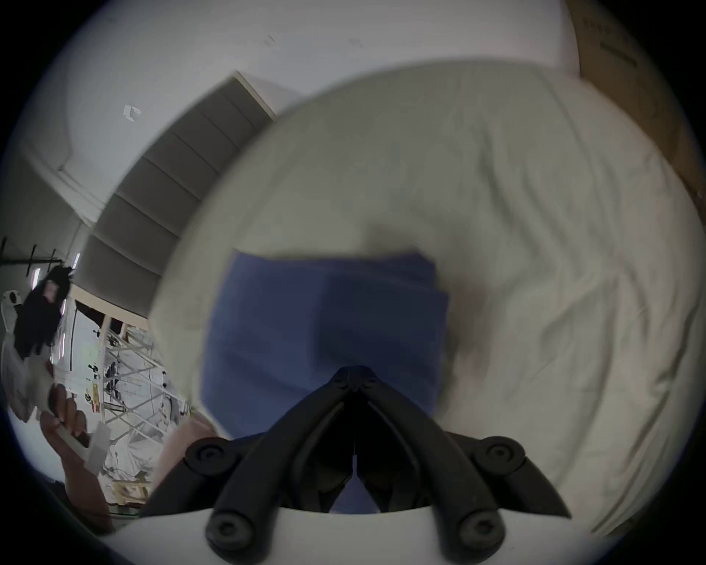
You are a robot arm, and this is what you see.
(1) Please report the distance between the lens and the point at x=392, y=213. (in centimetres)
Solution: 19.0 centimetres
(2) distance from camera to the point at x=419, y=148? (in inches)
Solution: 8.5 inches
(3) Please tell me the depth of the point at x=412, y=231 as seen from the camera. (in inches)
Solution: 6.7 inches
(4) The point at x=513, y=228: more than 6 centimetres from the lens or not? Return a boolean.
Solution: True
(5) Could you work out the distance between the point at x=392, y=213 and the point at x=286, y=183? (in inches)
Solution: 8.7 inches
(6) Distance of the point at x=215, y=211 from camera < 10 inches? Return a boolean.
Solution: False
